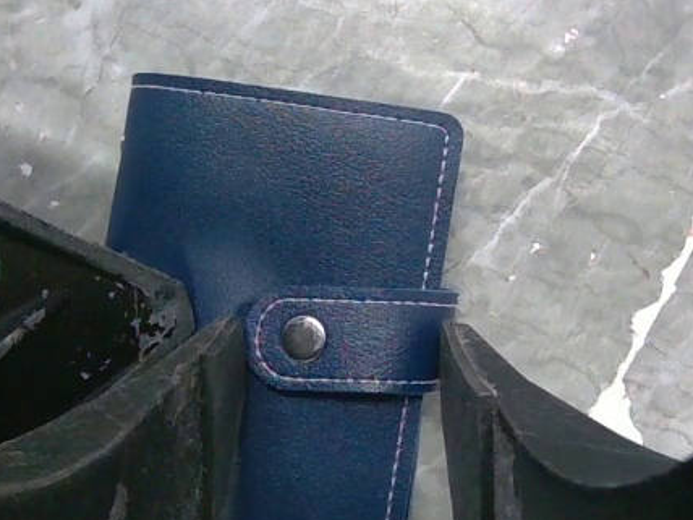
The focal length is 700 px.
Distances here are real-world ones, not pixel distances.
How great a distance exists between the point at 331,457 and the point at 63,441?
74 mm

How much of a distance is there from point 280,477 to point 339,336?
0.033 metres

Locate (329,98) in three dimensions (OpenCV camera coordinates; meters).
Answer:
(-0.004, -0.035, 0.153)

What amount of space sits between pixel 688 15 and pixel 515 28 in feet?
0.135

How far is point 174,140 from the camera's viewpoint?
15.5 cm

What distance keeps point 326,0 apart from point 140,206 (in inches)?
2.61

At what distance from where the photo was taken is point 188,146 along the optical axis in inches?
6.07

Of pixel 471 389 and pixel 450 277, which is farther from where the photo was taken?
pixel 450 277

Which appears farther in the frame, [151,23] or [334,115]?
[151,23]

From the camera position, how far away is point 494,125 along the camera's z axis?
166 mm

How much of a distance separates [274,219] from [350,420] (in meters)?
0.046

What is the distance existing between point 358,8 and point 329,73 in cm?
1.7

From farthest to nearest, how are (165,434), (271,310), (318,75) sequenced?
(318,75) → (271,310) → (165,434)

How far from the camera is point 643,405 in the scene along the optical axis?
0.535ft

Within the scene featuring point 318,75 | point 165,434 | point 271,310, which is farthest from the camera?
point 318,75

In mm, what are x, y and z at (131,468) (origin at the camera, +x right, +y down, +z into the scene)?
(-24, 23, 80)

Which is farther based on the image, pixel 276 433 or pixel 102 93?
pixel 102 93

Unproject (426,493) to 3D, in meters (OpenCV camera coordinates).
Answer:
(0.019, 0.055, 0.167)

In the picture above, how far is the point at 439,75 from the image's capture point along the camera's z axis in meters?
0.167

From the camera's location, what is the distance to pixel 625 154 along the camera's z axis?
0.537 feet

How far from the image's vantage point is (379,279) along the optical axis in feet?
0.491

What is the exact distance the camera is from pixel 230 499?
151 mm

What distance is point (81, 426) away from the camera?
0.091 meters
